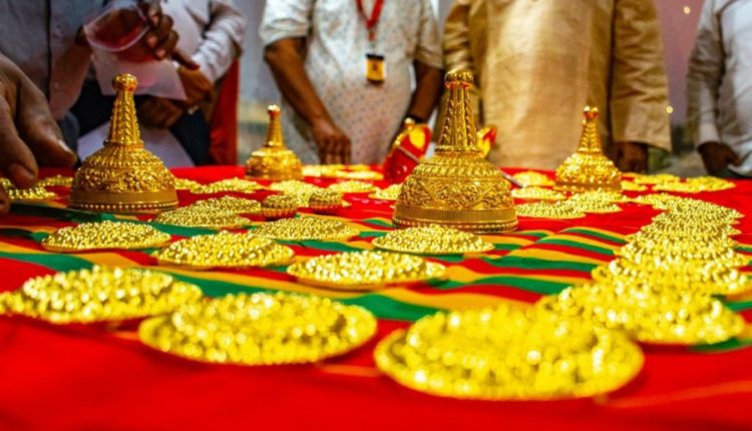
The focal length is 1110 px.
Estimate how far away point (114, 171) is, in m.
0.929
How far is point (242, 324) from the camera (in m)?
0.568
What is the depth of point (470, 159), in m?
0.879
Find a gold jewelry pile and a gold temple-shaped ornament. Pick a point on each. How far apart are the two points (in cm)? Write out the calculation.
Gold jewelry pile: pixel (508, 355), depth ≈ 53.9 cm
Gold temple-shaped ornament: pixel (456, 176), depth ≈ 85.7 cm
Gap across the image ≈ 9.8 cm
Depth gap = 85.7 - 53.9 = 31.8 cm
Total distance = sqrt(gap across the image^2 + depth gap^2) = sqrt(9.8^2 + 31.8^2) = 33.3 cm
